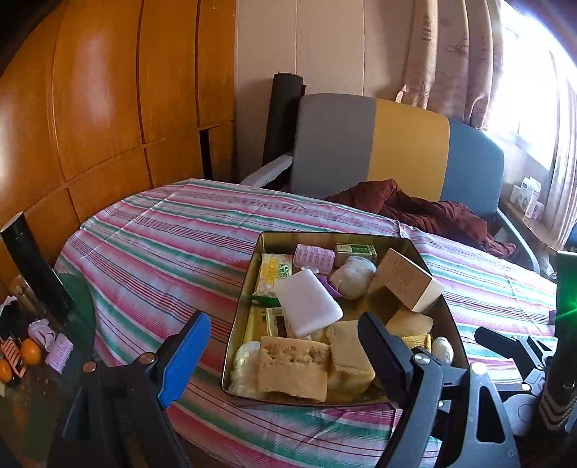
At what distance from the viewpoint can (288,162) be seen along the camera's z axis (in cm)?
100.6

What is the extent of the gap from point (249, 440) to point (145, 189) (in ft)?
3.147

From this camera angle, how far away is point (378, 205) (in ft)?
2.012

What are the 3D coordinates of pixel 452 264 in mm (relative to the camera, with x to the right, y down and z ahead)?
(374, 28, 389)

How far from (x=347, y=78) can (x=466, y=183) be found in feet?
2.762

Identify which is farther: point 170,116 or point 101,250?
point 170,116

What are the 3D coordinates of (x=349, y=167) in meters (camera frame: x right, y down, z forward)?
(0.311, -0.394, 0.954)

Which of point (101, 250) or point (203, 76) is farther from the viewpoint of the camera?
point (203, 76)

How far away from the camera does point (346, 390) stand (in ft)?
0.616

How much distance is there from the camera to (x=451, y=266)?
381mm

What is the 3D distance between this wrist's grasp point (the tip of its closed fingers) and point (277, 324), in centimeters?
14.3

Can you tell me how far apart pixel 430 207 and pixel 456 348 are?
51.9cm

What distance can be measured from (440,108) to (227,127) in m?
1.268

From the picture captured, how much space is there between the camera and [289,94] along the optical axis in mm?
972

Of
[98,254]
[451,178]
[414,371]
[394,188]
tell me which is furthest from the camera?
[451,178]

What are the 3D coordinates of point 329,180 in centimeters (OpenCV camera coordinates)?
(22.1, -34.4, 101.8)

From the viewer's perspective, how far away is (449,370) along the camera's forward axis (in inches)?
2.48

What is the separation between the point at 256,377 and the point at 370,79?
138.0cm

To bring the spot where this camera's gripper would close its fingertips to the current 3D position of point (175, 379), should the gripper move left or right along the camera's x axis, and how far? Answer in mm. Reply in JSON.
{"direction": "left", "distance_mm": 43}

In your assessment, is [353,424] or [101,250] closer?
[353,424]

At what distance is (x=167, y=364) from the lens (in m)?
0.069

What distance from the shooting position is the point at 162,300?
1.032 ft

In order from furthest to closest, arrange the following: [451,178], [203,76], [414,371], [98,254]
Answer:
[203,76]
[451,178]
[98,254]
[414,371]

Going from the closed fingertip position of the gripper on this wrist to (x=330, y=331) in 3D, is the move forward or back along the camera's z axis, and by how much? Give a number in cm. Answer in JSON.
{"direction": "forward", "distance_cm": 9.2}

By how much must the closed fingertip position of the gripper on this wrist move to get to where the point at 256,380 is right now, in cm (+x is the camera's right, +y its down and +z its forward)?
(-2.5, 8.5, 5.1)

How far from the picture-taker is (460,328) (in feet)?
0.851

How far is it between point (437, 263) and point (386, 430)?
354 millimetres
